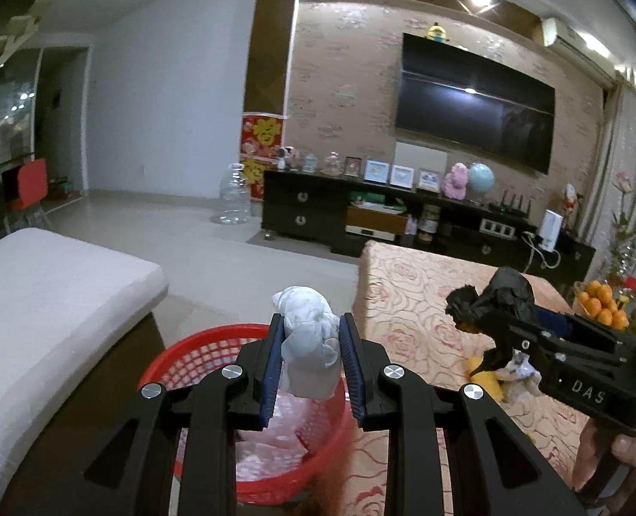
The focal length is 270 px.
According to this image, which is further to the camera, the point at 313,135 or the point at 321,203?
the point at 313,135

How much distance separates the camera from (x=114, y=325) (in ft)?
1.13

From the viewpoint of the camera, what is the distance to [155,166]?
2.08m

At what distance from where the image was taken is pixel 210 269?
4.192ft

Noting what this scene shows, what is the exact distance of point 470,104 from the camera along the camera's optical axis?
1.31 metres

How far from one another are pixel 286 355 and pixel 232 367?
3.3 cm

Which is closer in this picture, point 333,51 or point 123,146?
point 333,51

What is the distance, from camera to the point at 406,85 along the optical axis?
1349 mm

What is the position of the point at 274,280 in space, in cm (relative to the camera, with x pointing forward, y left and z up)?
(126.0, 20.7, -10.9)

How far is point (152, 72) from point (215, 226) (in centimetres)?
173.9

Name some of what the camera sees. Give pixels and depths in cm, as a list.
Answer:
- white tissue wad (308, 346): 10.6 cm
- red basket (206, 350): 28.6 cm

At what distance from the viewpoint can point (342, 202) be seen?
146.9cm

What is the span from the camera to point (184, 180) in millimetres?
2084

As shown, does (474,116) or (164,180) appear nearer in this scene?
(474,116)

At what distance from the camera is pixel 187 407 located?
0.207 feet

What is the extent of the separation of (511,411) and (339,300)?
0.94 metres

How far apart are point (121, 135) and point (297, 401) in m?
3.03

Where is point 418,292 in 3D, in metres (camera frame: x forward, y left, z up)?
(0.529, -0.211, -0.073)
